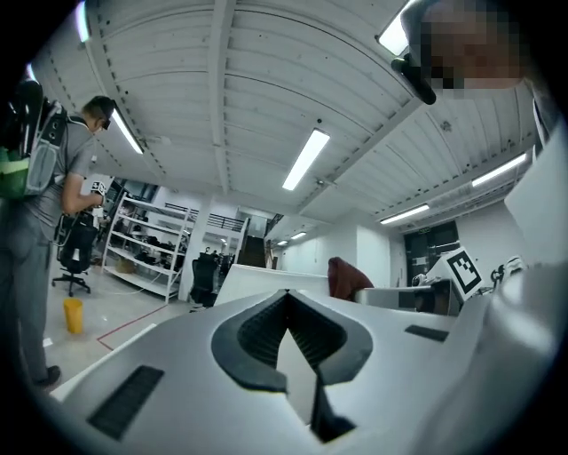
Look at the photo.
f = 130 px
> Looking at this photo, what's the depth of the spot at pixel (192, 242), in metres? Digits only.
2.6
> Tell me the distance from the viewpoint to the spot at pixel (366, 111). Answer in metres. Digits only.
1.1
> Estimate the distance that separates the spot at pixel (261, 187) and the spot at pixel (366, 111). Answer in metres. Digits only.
2.5
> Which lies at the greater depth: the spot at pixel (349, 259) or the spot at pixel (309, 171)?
spot at pixel (349, 259)
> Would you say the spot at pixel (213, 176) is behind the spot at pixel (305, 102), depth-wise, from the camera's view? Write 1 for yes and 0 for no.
1
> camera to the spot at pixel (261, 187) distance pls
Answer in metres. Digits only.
3.1
